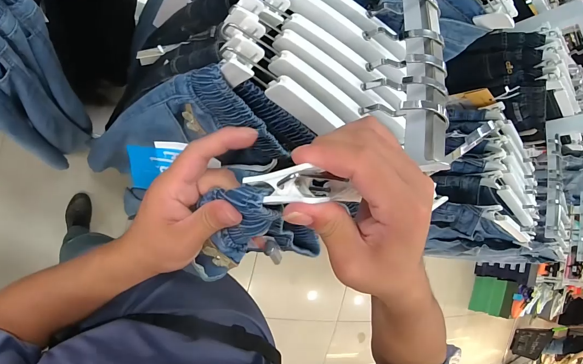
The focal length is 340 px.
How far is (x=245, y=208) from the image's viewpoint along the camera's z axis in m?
0.218

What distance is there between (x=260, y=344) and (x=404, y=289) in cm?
22.9

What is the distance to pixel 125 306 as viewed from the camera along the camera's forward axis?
12.62 inches

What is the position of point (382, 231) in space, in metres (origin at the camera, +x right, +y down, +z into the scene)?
(0.052, 0.027, 0.184)

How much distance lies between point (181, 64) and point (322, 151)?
0.222 metres

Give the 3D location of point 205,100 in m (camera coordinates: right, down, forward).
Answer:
(-0.083, -0.080, 0.314)

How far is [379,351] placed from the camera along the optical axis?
337 mm

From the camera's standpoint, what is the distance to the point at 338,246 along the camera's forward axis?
19.4 cm

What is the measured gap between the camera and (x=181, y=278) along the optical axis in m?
0.385

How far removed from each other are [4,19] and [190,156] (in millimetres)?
262

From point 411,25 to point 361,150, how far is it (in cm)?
18.4

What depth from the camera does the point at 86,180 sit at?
3.629 feet

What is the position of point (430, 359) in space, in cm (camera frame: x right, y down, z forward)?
(16.3, 18.4, 30.4)

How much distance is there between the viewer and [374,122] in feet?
0.685

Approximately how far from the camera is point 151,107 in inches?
15.14

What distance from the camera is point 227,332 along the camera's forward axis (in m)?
0.342
